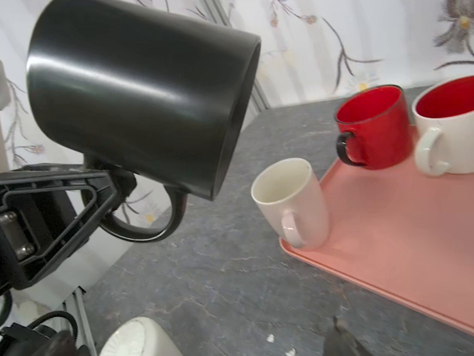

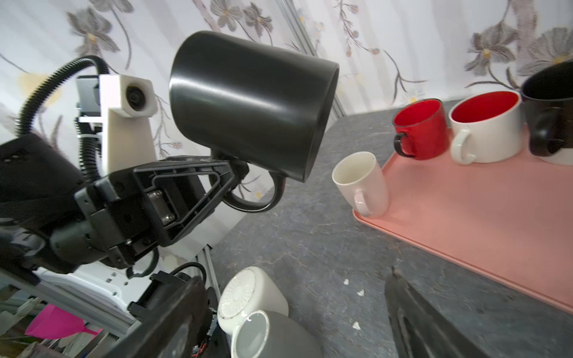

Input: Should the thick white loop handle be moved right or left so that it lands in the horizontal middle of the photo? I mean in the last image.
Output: Left.
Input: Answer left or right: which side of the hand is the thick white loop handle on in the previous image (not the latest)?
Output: Right.
